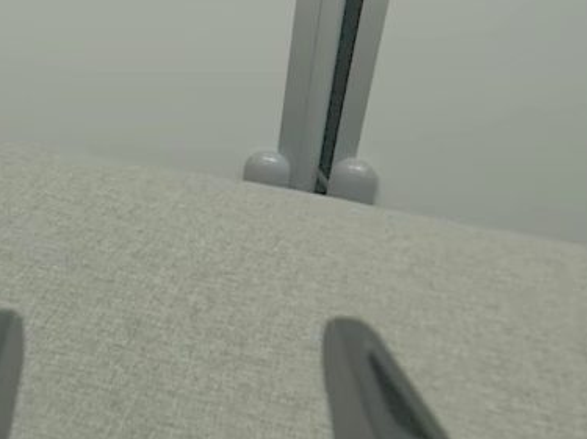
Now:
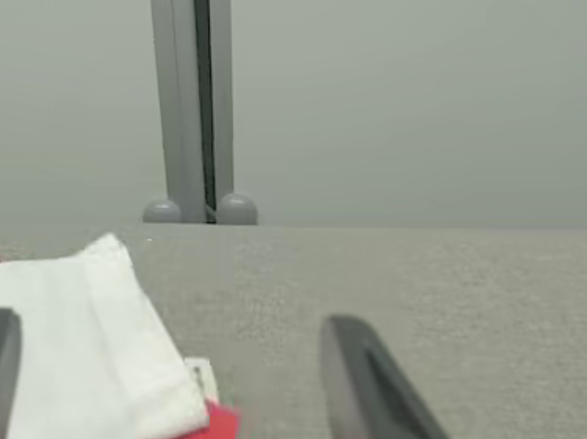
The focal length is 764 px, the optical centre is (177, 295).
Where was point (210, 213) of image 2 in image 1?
[321, 178]
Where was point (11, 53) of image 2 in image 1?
out of view
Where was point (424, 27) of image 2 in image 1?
out of view
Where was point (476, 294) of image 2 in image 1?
out of view
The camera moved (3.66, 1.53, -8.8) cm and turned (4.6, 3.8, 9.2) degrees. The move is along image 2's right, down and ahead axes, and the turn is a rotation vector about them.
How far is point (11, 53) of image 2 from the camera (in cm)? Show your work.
Match in image 1: out of view, so can't triangulate
Estimated depth ≈ 67.6 cm
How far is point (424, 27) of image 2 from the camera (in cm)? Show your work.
Match in image 1: out of view, so can't triangulate
Estimated depth ≈ 61.6 cm
